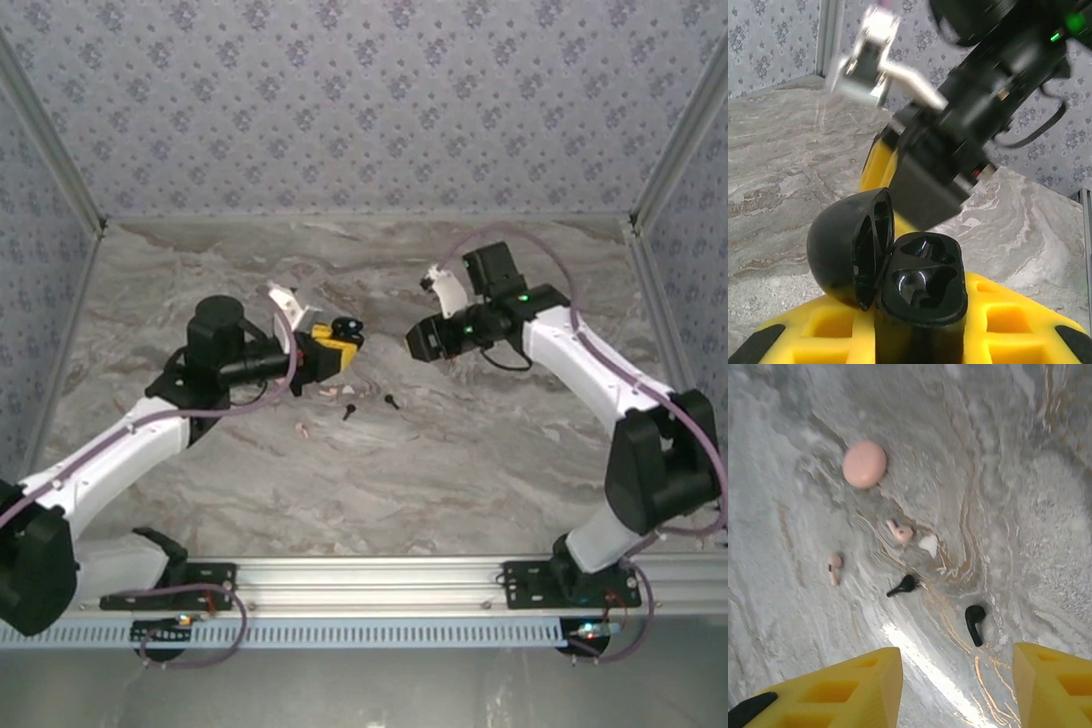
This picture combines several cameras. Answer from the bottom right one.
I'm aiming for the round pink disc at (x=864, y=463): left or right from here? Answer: left
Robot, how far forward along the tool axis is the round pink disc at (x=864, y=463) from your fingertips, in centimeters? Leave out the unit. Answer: 23.3
